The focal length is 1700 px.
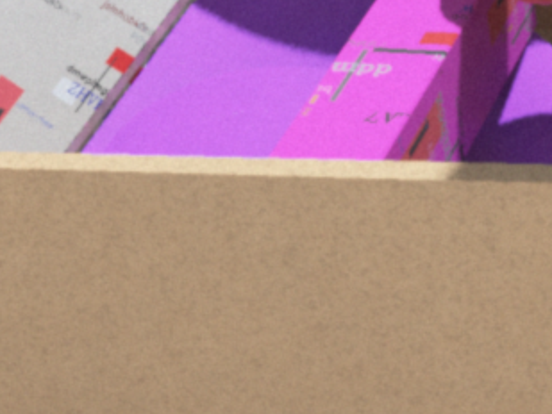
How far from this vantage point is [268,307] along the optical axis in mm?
465

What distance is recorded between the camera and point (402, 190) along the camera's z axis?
16.63 inches

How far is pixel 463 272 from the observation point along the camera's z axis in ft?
1.429

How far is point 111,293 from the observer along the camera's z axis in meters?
0.480

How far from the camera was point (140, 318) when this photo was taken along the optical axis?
484 mm

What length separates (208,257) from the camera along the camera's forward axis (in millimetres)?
459
